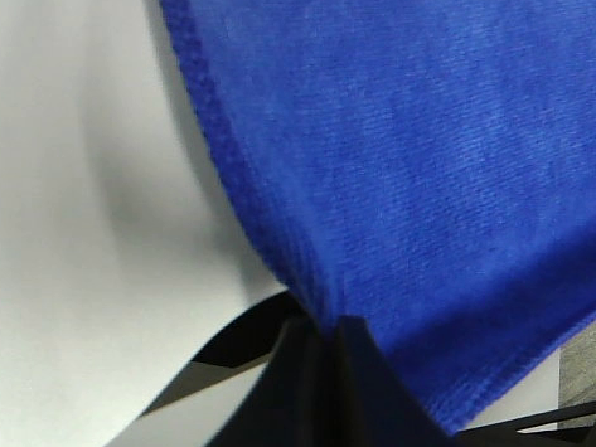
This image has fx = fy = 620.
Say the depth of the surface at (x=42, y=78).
approximately 12.2 centimetres
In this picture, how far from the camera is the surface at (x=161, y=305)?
approximately 14.7 centimetres
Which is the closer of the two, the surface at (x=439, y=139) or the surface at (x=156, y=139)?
the surface at (x=156, y=139)
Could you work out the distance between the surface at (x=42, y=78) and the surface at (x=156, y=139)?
approximately 2.5 centimetres
